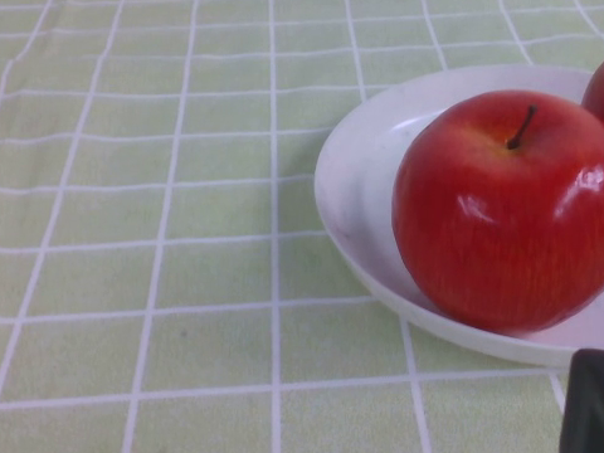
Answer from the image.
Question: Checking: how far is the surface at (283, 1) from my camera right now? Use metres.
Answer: 0.508 metres

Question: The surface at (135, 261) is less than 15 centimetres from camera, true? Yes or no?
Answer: no

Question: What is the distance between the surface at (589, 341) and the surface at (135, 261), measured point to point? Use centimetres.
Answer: 18.3 centimetres

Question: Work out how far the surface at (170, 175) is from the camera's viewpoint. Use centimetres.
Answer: 36.8 centimetres

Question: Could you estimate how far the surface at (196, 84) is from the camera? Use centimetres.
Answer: 43.2 centimetres

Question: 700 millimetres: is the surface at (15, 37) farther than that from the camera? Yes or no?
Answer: no

